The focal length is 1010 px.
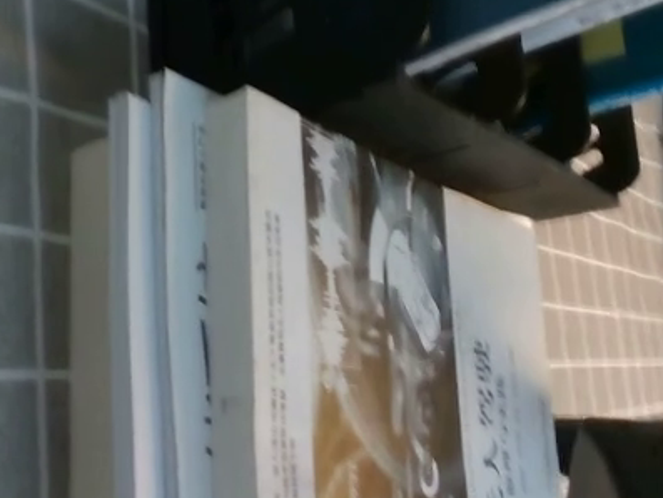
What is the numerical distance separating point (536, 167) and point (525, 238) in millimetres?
59

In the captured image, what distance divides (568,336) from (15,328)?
43.4cm

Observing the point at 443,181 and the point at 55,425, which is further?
the point at 443,181

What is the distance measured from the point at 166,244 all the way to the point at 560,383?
407mm

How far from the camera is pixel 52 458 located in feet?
0.926

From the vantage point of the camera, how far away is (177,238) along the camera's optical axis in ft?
0.832

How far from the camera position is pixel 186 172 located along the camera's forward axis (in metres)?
0.260

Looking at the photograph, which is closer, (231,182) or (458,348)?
(231,182)

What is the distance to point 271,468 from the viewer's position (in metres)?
0.266

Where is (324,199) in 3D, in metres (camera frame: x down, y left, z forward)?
(-0.016, 0.002, 0.317)

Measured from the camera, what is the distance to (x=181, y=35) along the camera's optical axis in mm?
346

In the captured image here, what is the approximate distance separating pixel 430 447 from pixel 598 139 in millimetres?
227

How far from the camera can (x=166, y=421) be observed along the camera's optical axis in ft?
0.792

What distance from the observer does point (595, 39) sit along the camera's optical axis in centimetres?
44.6

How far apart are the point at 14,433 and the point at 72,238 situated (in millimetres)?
63

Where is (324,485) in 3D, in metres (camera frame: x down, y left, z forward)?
(0.067, 0.002, 0.286)

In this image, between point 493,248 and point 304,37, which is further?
point 493,248

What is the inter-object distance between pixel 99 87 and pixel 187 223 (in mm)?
97

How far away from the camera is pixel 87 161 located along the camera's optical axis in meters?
0.303

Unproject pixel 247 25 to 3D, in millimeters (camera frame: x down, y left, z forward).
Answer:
(-73, 27, 329)

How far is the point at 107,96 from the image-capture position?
33.3cm
